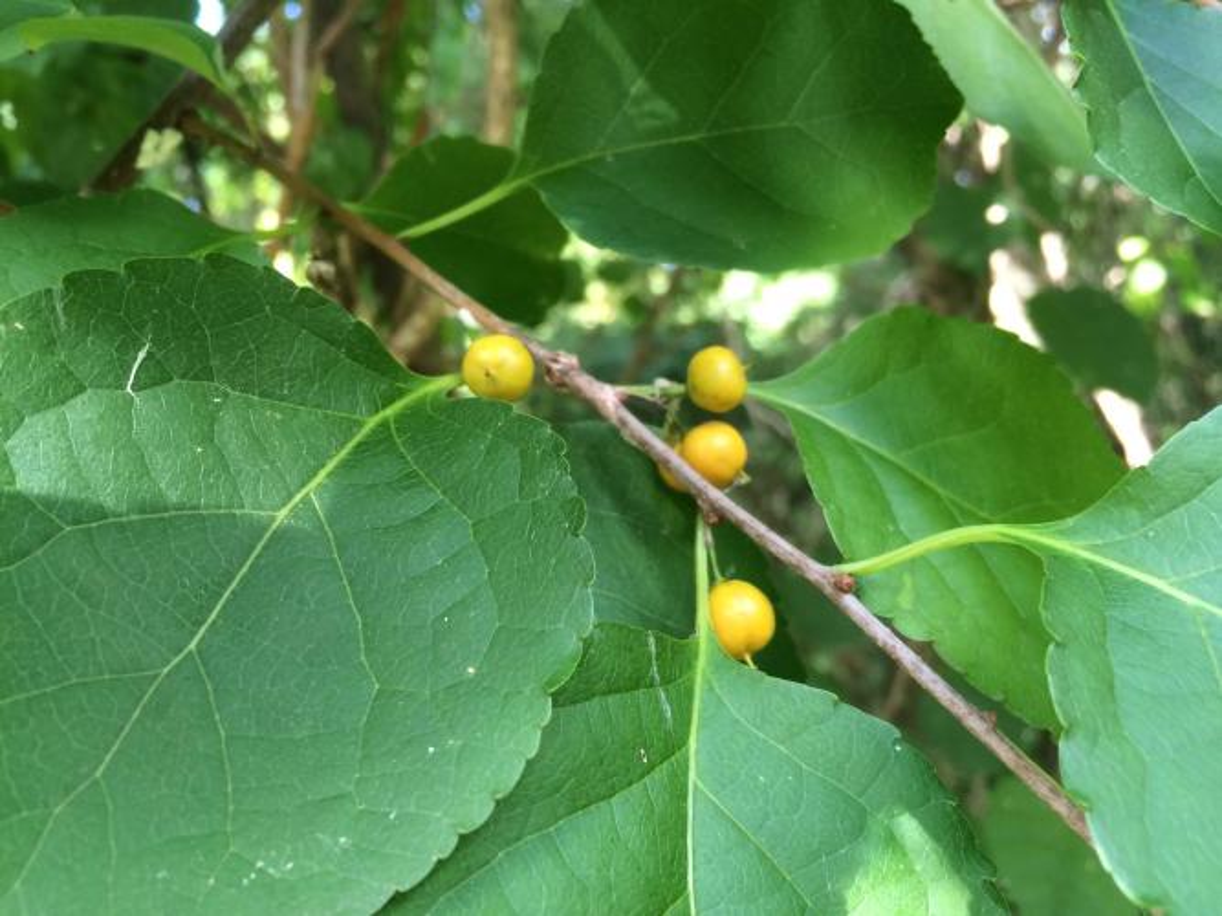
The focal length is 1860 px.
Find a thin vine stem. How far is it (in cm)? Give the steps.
Location: (686, 473)
Edges: (187, 114), (1089, 832)
Size in pixels = √((1089 - 187)² + (832 - 114)²) = 1153 px
Actual size ≈ 12.2 cm
Distance = focal length × actual size / size in pixels = 1860 × 12.2 / 1153 = 19.7 cm
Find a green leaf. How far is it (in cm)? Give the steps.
Location: (942, 473)
Edges: (880, 319), (1048, 726)
Size in pixels = √((1048 - 880)² + (726 - 319)²) = 440 px
Actual size ≈ 5.0 cm
Distance = focal length × actual size / size in pixels = 1860 × 5.0 / 440 = 21.1 cm
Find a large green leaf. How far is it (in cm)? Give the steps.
Location: (709, 801)
Edges: (506, 801), (962, 817)
Size in pixels = √((962 - 506)² + (817 - 801)²) = 456 px
Actual size ≈ 4.3 cm
Distance = focal length × actual size / size in pixels = 1860 × 4.3 / 456 = 17.5 cm
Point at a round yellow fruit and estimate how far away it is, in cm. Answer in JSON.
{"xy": [741, 618], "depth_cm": 19.6}
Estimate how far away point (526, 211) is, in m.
0.25
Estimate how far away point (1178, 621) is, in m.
0.17
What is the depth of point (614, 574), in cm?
20.3
